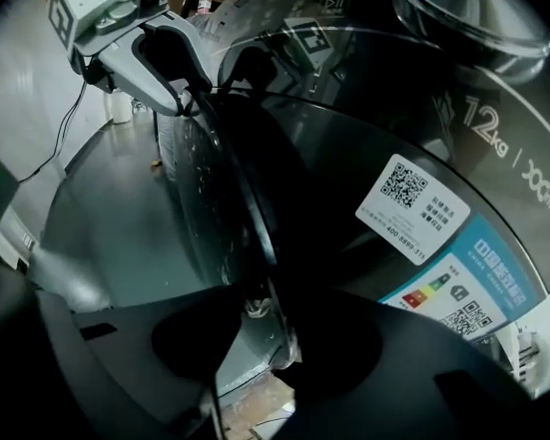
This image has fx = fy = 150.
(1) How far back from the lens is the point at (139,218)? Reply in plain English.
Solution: Close to 802 mm.
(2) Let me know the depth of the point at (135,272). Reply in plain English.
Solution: 595 mm from the camera.
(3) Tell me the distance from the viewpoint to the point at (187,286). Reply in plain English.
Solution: Estimated at 646 mm.
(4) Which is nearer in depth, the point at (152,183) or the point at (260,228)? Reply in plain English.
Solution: the point at (260,228)
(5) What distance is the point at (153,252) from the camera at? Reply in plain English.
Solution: Looks like 697 mm.
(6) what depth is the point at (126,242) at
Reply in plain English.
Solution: The point at (126,242) sits about 670 mm away.
